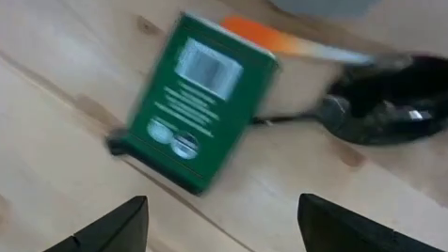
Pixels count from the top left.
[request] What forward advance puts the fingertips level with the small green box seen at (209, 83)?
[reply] around 0.065 meters
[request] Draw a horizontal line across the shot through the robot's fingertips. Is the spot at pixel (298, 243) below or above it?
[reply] below
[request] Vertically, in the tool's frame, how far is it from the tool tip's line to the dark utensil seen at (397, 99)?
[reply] 0.032 meters up
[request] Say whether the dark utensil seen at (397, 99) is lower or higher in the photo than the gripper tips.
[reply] higher
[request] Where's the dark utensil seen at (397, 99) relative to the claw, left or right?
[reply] right
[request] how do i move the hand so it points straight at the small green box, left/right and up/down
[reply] 0.007 meters to the left, 0.037 meters up
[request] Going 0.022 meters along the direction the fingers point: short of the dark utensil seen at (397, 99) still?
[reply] yes
